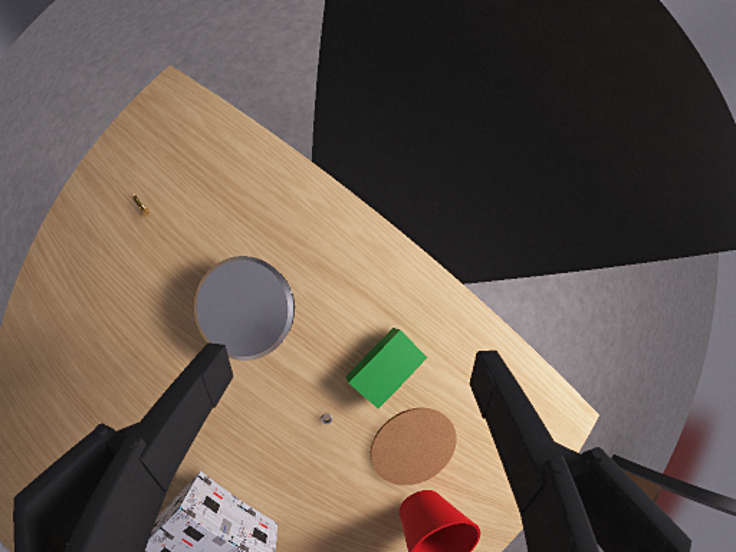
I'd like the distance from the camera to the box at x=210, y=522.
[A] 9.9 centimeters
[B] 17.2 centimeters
B
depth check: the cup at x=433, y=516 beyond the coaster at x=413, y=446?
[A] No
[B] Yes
A
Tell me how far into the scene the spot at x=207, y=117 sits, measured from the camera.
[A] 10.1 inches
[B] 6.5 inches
A
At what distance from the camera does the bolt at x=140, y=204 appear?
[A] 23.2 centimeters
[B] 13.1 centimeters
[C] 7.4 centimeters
A
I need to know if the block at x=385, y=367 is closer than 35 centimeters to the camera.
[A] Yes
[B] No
A
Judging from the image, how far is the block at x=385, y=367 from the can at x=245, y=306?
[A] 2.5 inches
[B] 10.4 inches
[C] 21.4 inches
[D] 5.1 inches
D
